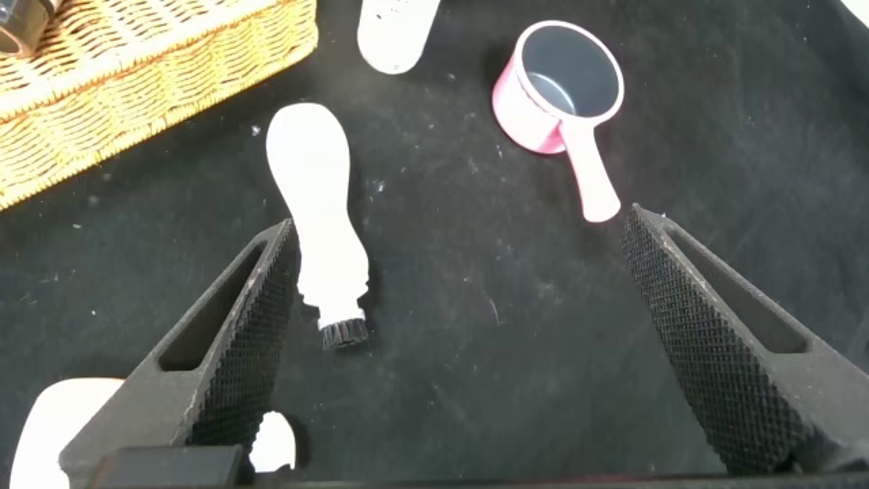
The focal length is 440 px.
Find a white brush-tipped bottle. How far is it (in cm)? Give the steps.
Position in the image: (306, 140)
Endpoints: (297, 105), (352, 342)
Size in the image = sqrt((352 - 297)**2 + (342 - 105)**2) = 243 px
True size ~ 14.5 cm
Depth = focal length * true size / size in the image = 440 * 14.5 / 243 = 26.3 cm
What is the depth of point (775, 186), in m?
0.411
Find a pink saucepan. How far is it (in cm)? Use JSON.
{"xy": [560, 88], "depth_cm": 35.8}
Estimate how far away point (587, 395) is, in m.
0.290
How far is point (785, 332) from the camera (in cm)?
8.1
